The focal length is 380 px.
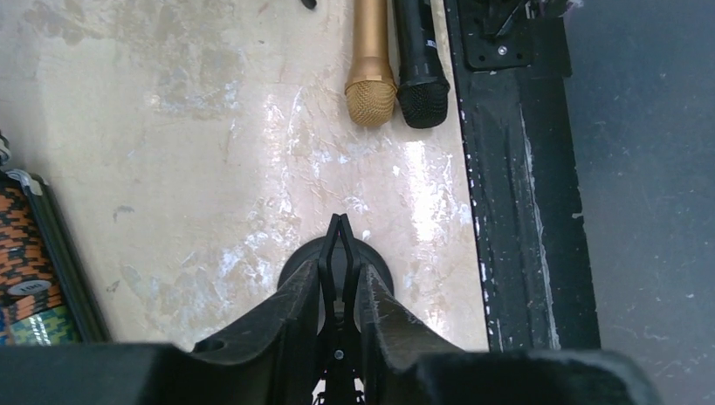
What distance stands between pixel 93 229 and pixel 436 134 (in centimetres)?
34.0

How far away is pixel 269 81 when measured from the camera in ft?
1.229

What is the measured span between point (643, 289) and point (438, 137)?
258mm

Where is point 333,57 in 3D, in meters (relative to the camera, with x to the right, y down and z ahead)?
(-0.024, -0.148, 0.383)

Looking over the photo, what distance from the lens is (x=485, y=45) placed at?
0.382 metres

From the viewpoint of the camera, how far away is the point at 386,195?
371 millimetres

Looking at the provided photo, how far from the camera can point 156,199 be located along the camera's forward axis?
0.353m

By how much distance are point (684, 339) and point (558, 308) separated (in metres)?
0.136

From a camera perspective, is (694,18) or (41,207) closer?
(41,207)

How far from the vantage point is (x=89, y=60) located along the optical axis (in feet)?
1.191

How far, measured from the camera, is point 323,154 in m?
0.371

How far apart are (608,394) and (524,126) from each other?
39.2cm

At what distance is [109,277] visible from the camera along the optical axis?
1.123 feet

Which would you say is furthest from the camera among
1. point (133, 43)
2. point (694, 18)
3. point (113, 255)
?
point (694, 18)

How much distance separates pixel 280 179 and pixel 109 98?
0.182m

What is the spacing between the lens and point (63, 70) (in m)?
0.360

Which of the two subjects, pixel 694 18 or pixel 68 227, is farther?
pixel 694 18

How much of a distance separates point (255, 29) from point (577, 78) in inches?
13.28

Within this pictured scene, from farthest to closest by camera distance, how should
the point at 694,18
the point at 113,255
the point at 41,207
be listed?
the point at 694,18, the point at 113,255, the point at 41,207

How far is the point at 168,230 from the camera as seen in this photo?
351 millimetres

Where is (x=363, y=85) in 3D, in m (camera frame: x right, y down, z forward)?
(0.005, -0.104, 0.335)

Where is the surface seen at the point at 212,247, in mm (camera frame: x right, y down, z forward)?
(-137, 42, 353)
